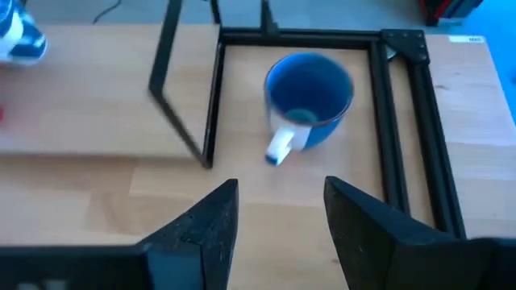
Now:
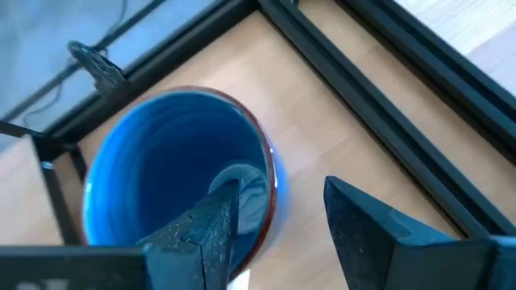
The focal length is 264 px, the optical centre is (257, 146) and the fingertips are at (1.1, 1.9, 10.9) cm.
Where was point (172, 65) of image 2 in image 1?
[305, 44]
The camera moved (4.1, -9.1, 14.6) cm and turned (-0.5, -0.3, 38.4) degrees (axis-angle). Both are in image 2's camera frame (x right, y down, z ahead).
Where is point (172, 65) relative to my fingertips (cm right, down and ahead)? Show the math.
Same point in image 1: (305, 44)
Lens distortion: small
With the camera's turn undone = (305, 44) rotated by (0.5, 0.3, -38.4) degrees = (232, 33)
Disparity in x = 232 - 172 = 60 px
Pixels from centre = 232 - 257 = -25 px
Depth = (focal length * move right - pixels from centre * move ahead) / disparity = (264 * 4.1 - (-25) * 14.6) / 60 = (1082.4 - (-365)) / 60 = 1447.4 / 60 = 24.1 cm
Right of the camera = (x - centre x) * depth / focal length = (172 - 257) * 24.1 / 264 = -7.8 cm
Down from the camera = (y - centre y) * depth / focal length = (65 - 146) * 24.1 / 264 = -7.4 cm
From the fingertips = (right, down, depth) - fingertips = (-7.8, -7.4, 24.1) - (1.1, 1.9, 10.9) = (-8.9, -9.3, 13.2) cm
If I closed now, would that point be between the fingertips? no
